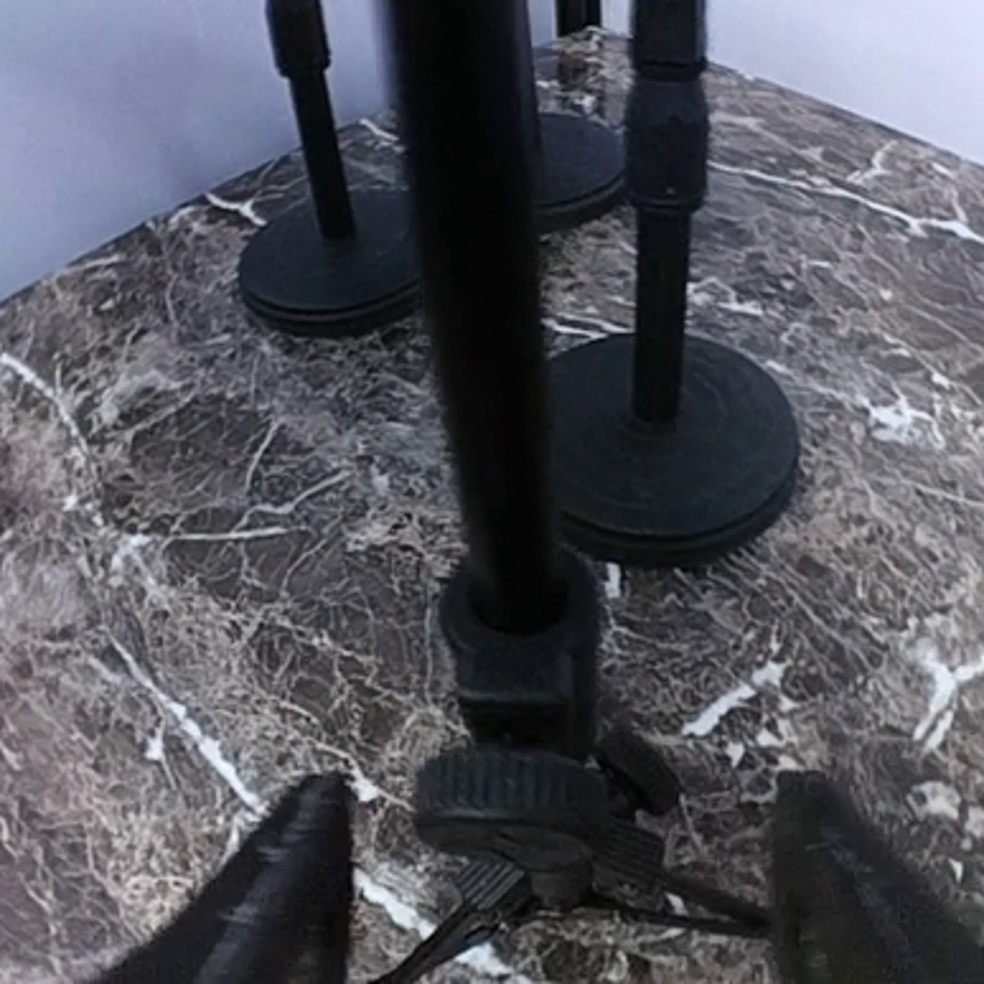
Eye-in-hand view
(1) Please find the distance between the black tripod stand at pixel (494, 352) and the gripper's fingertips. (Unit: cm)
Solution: 5.9 cm
